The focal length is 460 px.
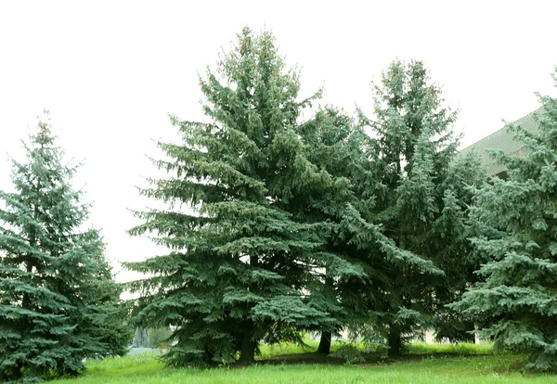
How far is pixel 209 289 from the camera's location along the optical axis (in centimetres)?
1266

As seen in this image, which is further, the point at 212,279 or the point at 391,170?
the point at 391,170

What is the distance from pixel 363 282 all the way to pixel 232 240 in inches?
152

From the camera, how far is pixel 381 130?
48.9 ft

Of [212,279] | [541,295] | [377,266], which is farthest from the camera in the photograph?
[377,266]

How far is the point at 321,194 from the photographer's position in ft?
46.3

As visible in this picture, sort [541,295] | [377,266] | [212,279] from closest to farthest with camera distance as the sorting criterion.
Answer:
1. [541,295]
2. [212,279]
3. [377,266]

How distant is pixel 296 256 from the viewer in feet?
44.7

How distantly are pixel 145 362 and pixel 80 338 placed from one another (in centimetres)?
385

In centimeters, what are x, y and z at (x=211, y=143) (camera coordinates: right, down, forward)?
(-190, -138, 1314)

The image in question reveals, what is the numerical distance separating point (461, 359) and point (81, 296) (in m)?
11.5

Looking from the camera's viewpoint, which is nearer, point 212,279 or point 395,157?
point 212,279

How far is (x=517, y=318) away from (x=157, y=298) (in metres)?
8.75

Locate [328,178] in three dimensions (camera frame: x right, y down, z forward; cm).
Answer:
(139, -38, 1295)

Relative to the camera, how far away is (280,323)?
1291cm

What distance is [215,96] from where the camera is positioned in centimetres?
1405

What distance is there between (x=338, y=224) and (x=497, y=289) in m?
4.90

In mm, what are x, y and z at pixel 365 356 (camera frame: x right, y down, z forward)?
(2694, 5114, 14414)

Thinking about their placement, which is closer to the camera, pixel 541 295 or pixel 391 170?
pixel 541 295

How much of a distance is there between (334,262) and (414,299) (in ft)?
9.18

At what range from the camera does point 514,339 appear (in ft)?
28.9

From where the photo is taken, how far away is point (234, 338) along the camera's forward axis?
1313 cm

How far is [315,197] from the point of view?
14.4 m
